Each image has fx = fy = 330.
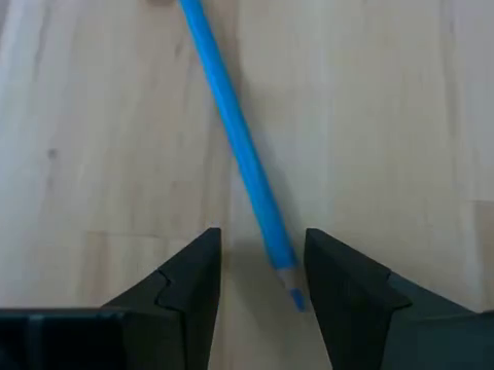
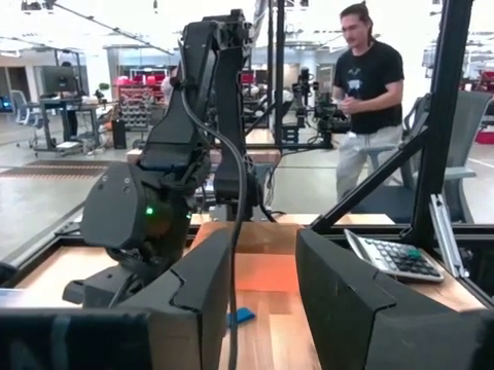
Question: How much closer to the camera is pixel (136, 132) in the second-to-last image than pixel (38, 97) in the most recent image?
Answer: 465.7 cm

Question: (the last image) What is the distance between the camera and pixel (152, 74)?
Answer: 485.9 cm

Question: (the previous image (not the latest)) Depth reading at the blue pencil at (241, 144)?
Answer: 11.6 cm

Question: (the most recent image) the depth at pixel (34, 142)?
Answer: 531.0 cm

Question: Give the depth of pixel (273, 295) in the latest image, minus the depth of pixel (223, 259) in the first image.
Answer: 40.4 cm

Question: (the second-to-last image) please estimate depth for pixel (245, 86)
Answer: 12.8 cm

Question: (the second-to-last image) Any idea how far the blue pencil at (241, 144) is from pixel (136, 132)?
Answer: 4.1 cm

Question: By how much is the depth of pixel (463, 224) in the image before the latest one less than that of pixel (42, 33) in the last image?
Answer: 436.5 cm

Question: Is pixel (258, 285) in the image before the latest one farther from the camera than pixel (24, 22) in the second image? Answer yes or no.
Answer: no

